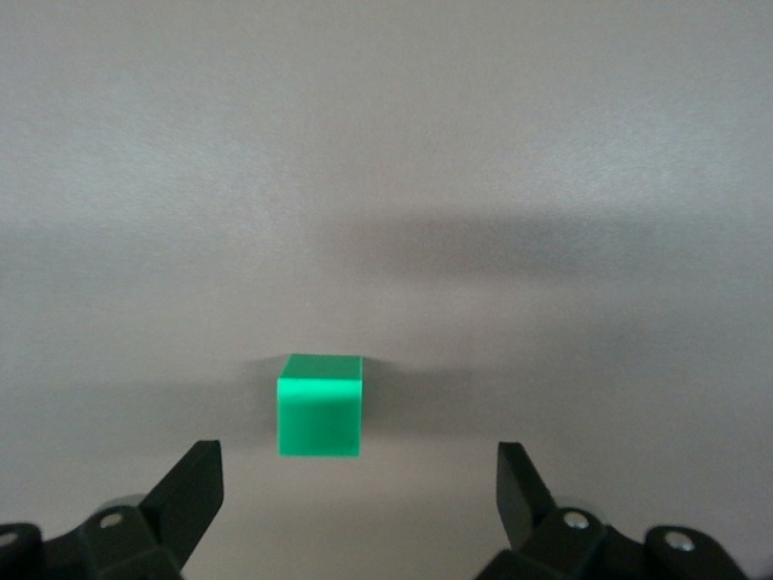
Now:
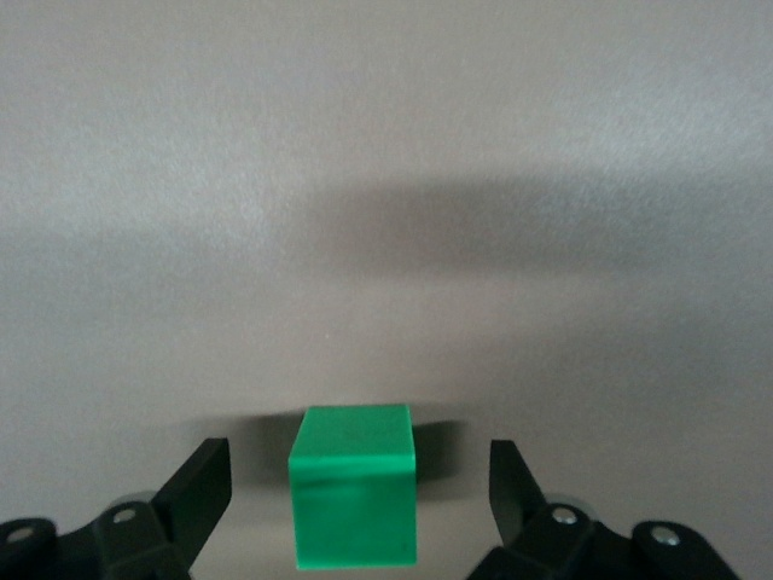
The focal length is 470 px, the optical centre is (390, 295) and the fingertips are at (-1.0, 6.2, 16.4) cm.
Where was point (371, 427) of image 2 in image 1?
[336, 365]
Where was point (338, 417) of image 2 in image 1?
[314, 360]
